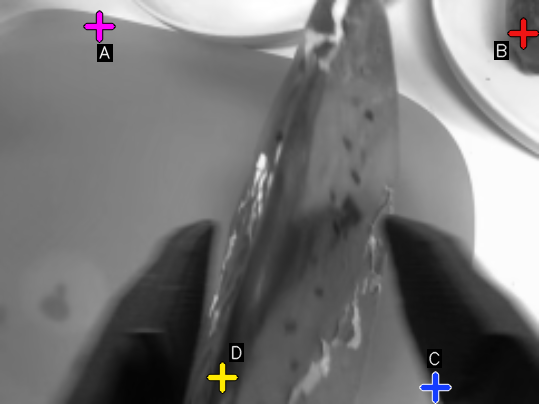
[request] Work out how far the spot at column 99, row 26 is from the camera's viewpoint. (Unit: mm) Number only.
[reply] 202
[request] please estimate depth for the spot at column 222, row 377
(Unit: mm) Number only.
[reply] 69
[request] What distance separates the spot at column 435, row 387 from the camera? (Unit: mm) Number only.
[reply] 73
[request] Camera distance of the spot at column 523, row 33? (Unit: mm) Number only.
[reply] 155
